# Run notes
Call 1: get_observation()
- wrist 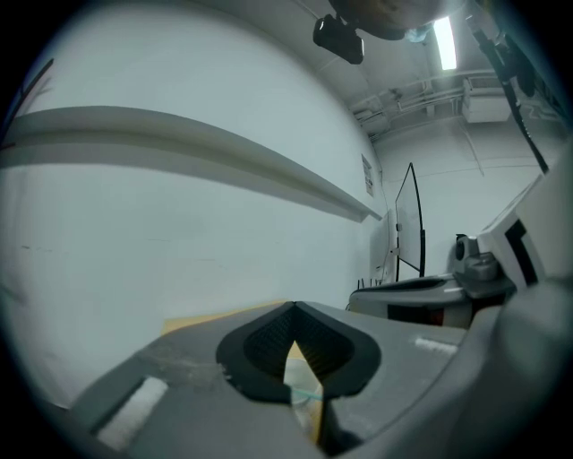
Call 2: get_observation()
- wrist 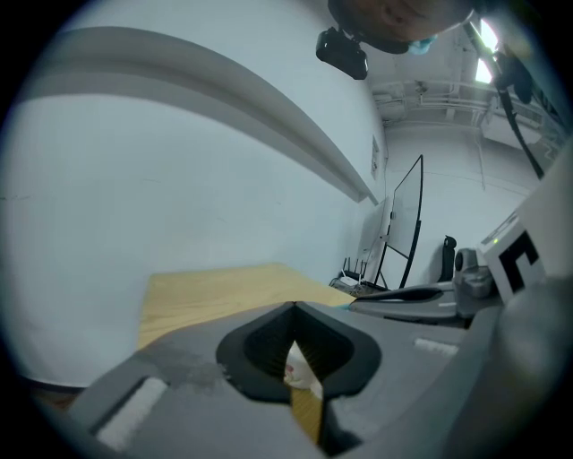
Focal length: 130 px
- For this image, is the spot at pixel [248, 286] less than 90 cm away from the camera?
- Yes
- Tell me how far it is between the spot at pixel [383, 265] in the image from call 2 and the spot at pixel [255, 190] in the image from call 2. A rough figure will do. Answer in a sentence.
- The estimated distance from the spot at pixel [255, 190] in the image from call 2 to the spot at pixel [383, 265] in the image from call 2 is 212 cm.
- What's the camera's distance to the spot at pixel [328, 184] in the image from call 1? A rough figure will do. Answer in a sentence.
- Looking through the camera, the spot at pixel [328, 184] in the image from call 1 is about 89 cm away.
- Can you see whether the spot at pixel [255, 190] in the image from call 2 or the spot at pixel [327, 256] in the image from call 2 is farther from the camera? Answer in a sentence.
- Comparing the spot at pixel [327, 256] in the image from call 2 and the spot at pixel [255, 190] in the image from call 2, the more distant object is the spot at pixel [327, 256] in the image from call 2.
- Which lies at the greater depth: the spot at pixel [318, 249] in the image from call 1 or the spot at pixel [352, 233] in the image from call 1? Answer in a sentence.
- Measured from the camera, the farther of the spot at pixel [318, 249] in the image from call 1 and the spot at pixel [352, 233] in the image from call 1 is the spot at pixel [352, 233] in the image from call 1.
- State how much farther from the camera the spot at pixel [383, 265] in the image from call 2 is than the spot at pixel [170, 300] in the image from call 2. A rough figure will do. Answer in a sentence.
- The depth of the spot at pixel [383, 265] in the image from call 2 exceeds that of the spot at pixel [170, 300] in the image from call 2 by 152 cm.
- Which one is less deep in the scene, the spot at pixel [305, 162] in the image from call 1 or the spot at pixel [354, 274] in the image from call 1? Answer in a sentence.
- Comparing the spot at pixel [305, 162] in the image from call 1 with the spot at pixel [354, 274] in the image from call 1, the nearer to the camera is the spot at pixel [305, 162] in the image from call 1.
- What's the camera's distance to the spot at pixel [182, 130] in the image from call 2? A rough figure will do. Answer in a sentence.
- The range from the camera to the spot at pixel [182, 130] in the image from call 2 is 33 cm.
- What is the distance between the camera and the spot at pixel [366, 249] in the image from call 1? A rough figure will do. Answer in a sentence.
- The distance between the camera and the spot at pixel [366, 249] in the image from call 1 comes out to 147 cm.
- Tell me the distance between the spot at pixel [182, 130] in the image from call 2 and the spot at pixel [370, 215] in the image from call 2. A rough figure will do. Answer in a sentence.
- The Euclidean distance from the spot at pixel [182, 130] in the image from call 2 to the spot at pixel [370, 215] in the image from call 2 measures 208 cm.
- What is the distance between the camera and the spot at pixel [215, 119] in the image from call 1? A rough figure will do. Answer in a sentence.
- The picture puts the spot at pixel [215, 119] in the image from call 1 at a depth of 39 cm.
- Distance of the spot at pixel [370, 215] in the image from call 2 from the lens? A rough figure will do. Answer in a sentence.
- The spot at pixel [370, 215] in the image from call 2 is at a depth of 172 cm.
